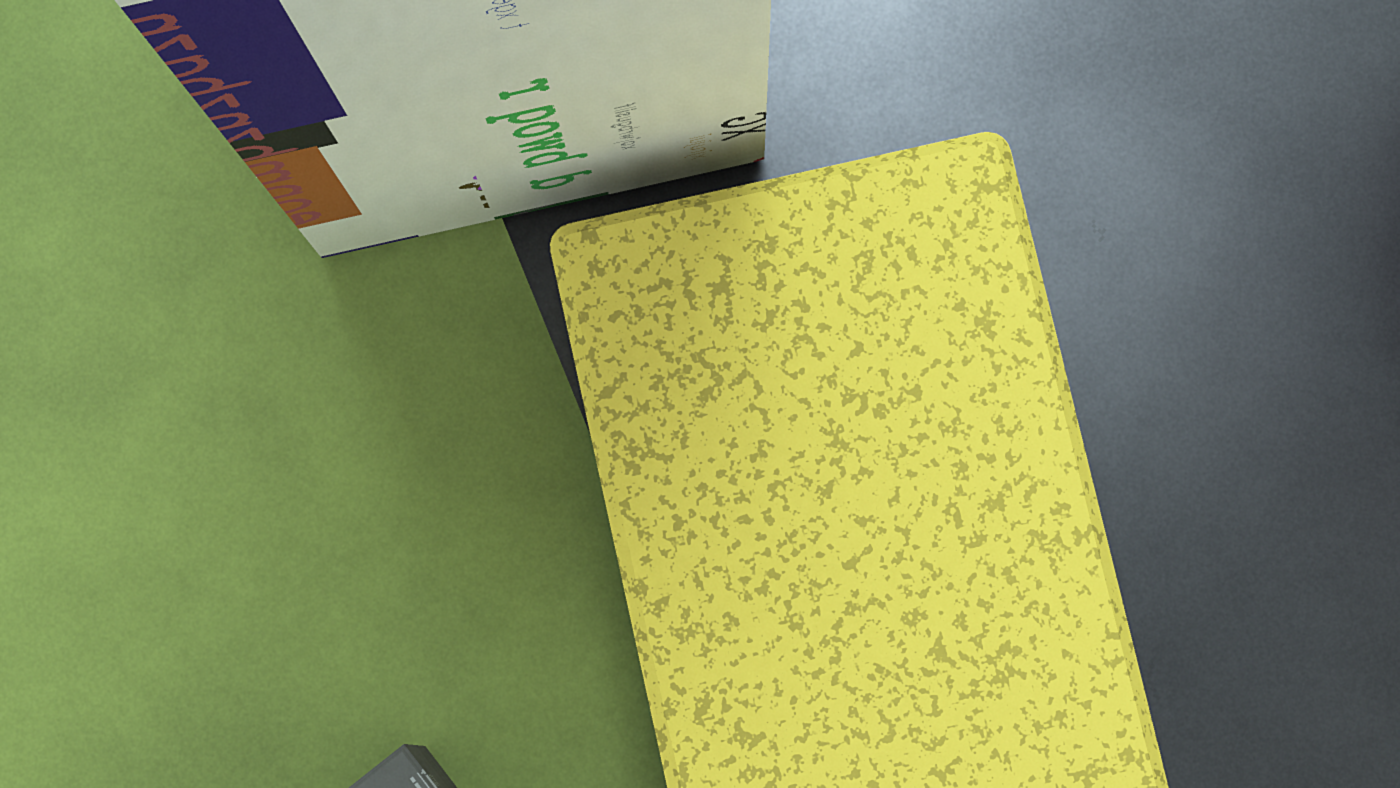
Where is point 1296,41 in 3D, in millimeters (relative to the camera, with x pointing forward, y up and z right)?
(402, 56, 94)

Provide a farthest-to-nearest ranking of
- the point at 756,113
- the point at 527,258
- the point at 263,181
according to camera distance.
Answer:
the point at 527,258 → the point at 756,113 → the point at 263,181

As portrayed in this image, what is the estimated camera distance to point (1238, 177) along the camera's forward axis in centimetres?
39.9

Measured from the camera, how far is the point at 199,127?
15.81 inches

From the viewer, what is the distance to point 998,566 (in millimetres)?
364

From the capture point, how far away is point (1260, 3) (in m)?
0.403

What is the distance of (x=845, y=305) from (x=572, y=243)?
4.1 centimetres

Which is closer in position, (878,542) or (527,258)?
(878,542)

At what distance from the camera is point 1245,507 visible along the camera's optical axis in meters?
0.391

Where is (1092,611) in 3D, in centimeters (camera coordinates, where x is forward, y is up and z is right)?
(36.3, -3.1, 5.6)

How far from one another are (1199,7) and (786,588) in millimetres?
118

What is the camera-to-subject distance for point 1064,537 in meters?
0.365

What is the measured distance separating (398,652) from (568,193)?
0.075 meters

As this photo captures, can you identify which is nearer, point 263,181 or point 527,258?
point 263,181

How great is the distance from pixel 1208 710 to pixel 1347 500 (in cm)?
3.9

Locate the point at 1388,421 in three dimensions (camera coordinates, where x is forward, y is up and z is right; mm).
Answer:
(393, -4, 106)

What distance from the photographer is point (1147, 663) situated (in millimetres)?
388

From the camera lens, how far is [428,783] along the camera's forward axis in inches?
14.16

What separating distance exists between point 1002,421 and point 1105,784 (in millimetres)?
54

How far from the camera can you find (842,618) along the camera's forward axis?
36.3 centimetres

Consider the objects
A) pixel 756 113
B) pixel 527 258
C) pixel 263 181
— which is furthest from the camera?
pixel 527 258

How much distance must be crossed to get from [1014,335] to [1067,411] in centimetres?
1.3
